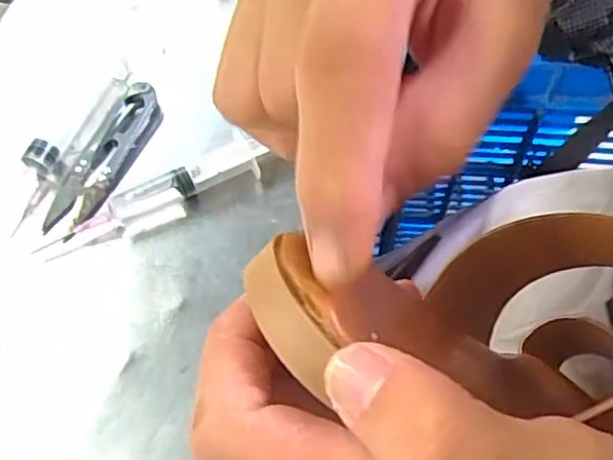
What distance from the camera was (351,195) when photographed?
0.131m

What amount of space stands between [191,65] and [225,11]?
49mm

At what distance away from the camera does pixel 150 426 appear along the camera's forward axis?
29.2cm

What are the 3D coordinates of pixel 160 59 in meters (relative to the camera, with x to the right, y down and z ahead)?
(-0.090, -0.106, 0.407)

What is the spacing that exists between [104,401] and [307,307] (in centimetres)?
18.9

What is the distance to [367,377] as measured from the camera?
0.437 ft

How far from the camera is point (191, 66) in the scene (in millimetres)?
409

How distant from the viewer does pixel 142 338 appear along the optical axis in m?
0.314

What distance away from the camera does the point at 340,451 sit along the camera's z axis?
0.139 metres

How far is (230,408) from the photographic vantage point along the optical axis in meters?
0.144

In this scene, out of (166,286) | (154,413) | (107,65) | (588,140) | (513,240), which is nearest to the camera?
(513,240)

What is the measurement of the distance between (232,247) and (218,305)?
32mm

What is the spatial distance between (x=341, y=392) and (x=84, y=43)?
0.340 m

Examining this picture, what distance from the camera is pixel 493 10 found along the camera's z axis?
0.155m

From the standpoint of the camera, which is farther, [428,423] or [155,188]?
[155,188]

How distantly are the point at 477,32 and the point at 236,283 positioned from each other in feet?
0.672

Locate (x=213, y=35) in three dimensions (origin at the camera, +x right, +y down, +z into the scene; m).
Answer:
(-0.061, -0.126, 0.424)

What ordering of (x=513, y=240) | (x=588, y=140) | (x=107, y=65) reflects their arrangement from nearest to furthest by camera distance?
(x=513, y=240), (x=107, y=65), (x=588, y=140)

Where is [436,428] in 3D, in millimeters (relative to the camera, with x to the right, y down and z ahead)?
(24, 37, 118)

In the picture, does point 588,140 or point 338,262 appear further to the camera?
point 588,140

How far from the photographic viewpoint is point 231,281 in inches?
12.92

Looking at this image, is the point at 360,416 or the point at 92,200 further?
the point at 92,200
